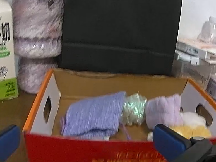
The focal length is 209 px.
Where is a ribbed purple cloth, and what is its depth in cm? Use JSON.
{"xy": [94, 117], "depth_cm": 32.8}
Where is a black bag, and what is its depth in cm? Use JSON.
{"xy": [122, 14], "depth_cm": 42.9}
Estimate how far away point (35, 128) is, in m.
0.282
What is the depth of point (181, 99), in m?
0.471
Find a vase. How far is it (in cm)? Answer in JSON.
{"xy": [36, 37], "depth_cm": 42.4}
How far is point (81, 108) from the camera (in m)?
0.357
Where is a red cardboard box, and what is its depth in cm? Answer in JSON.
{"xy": [76, 154], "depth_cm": 25.5}
